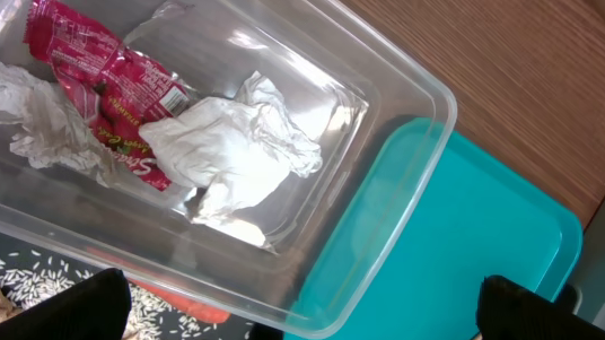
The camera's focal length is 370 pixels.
Tell me how far into the scene the point at (511, 163) sits, measured from the camera. Tell me briefly. The z-distance from the camera to the point at (511, 163) is 39.6 centimetres.
Tell me how far into the scene the point at (168, 155) sits, measured from the camera. Tell me briefly. The z-distance from the camera to the point at (168, 155) is 25.0 centimetres.
Tell me how far into the scene the point at (237, 101) sits, measured from the camera. Tell me briefly. The z-distance from the camera to the point at (237, 101) is 27.8 centimetres.
Tell me how far into the scene the point at (391, 177) sits, measured from the camera. Tell me briefly. The z-distance from the camera to the point at (391, 177) is 33.8 centimetres.
Tell me how far into the scene the point at (336, 162) sits, measured from the camera. Tell me briefly. The z-distance from the camera to the point at (336, 162) is 33.3 centimetres.
